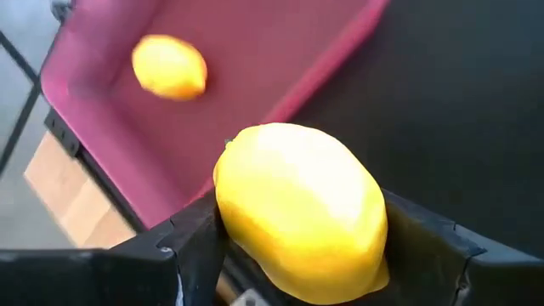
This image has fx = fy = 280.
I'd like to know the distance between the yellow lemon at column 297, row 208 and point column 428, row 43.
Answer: Approximately 17.8 cm
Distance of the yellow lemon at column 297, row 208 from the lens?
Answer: Approximately 7.9 cm
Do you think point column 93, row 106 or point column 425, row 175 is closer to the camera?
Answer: Point column 425, row 175
